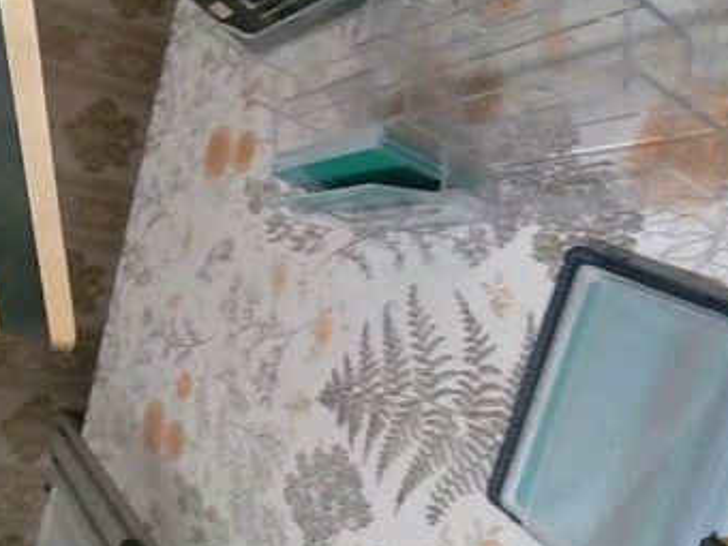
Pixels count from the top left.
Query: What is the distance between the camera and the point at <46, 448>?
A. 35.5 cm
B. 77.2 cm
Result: B
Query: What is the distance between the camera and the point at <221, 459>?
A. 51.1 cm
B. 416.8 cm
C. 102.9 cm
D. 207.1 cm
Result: A
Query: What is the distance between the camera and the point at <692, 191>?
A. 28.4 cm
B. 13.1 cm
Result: A
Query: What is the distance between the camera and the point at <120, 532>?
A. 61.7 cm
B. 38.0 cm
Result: A
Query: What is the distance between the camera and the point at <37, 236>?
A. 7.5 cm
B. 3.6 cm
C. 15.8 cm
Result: C
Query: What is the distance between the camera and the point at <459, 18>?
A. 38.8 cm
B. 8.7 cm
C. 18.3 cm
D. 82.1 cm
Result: A
